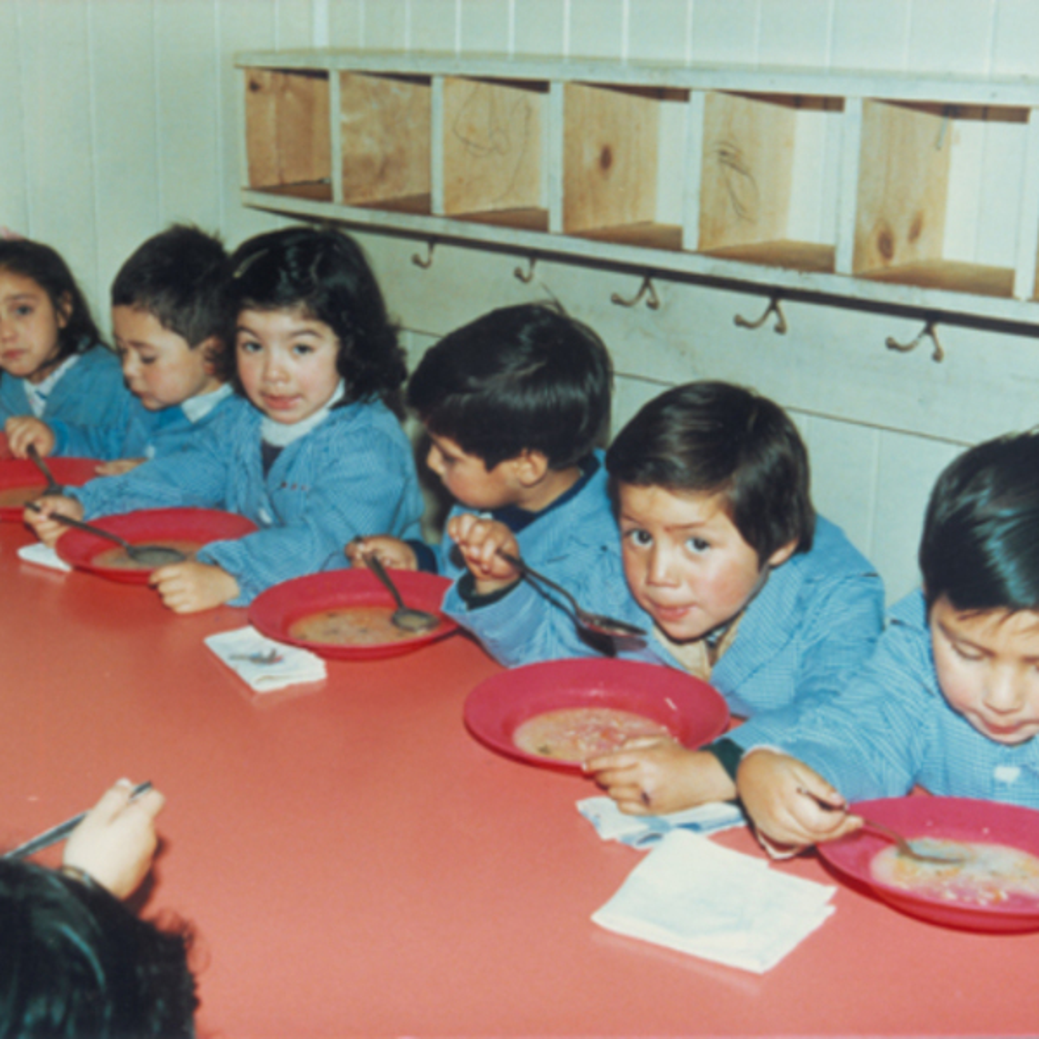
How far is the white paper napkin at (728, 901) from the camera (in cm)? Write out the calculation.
Edge pixels: (592, 920), (835, 890)
Physical span across the view ≈ 21.0 cm
Span in pixels = √((835 - 592)² + (920 - 890)²) = 245 px
Focal length ≈ 1330 px
Distance = focal length × physical span / span in pixels = 1330 × 21.0 / 245 = 114.0 cm
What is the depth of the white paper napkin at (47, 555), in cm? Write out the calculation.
Edge pixels: (18, 550), (70, 567)
Physical span across the view ≈ 8.8 cm
Span in pixels = √((70 - 18)² + (567 - 550)²) = 55 px
Distance = focal length × physical span / span in pixels = 1330 × 8.8 / 55 = 212.8 cm
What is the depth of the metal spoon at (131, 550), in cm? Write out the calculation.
Edge pixels: (49, 517), (185, 558)
Physical span across the view ≈ 22.2 cm
Span in pixels = √((185 - 49)² + (558 - 517)²) = 142 px
Distance = focal length × physical span / span in pixels = 1330 × 22.2 / 142 = 207.9 cm
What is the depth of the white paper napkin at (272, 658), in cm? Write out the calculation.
Edge pixels: (207, 636), (314, 682)
Physical span across the view ≈ 14.8 cm
Span in pixels = √((314 - 207)² + (682 - 636)²) = 116 px
Distance = focal length × physical span / span in pixels = 1330 × 14.8 / 116 = 169.7 cm
